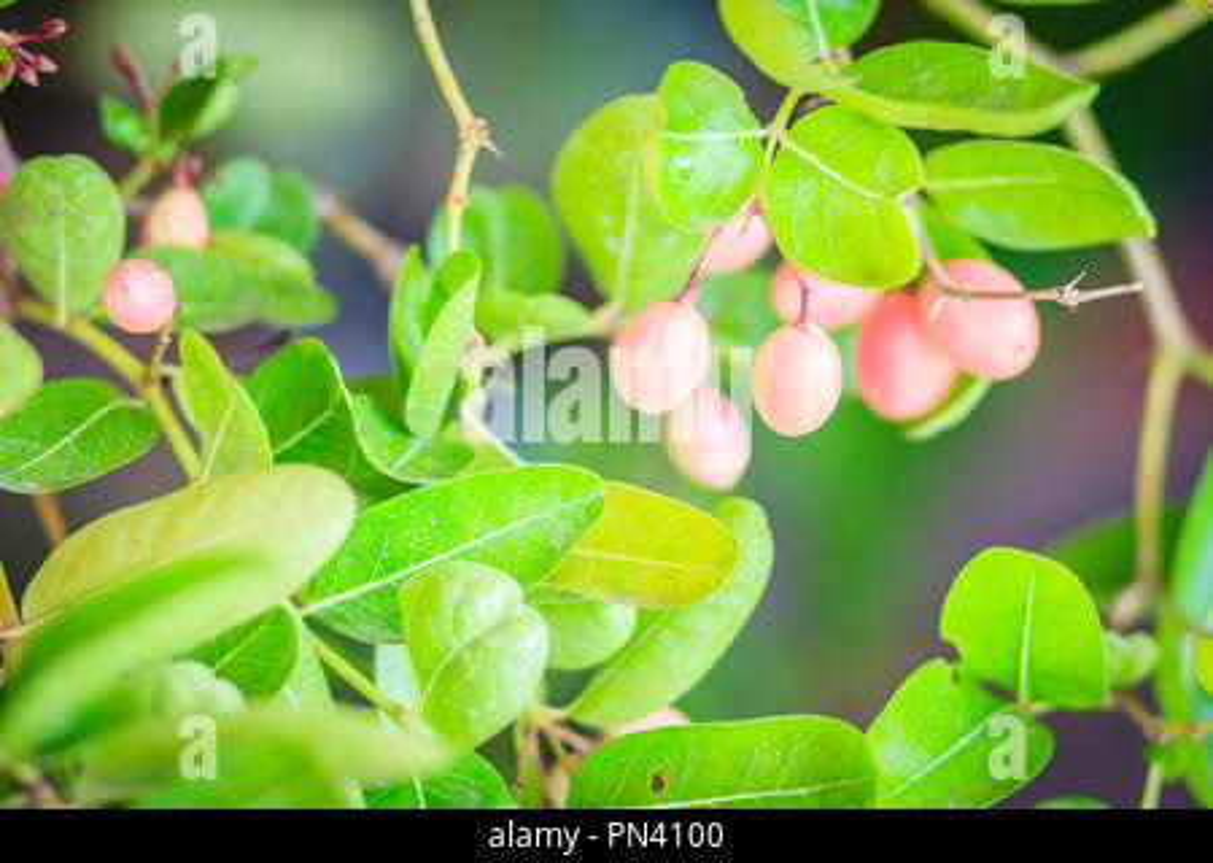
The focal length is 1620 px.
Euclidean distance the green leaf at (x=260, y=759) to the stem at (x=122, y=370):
94mm
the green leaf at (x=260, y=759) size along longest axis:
40mm
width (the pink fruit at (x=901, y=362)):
15mm
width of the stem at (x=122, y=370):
4mm
